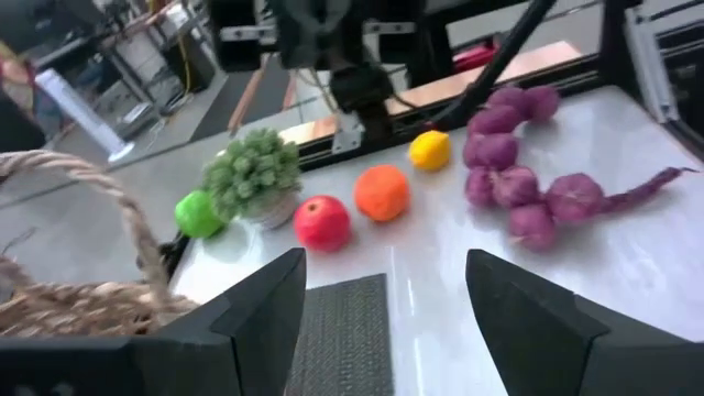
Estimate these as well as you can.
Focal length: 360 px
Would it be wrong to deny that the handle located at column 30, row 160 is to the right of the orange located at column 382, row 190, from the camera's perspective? no
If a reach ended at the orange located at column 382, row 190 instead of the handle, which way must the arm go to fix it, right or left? left
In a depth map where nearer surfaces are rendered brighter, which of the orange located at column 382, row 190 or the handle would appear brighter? the handle
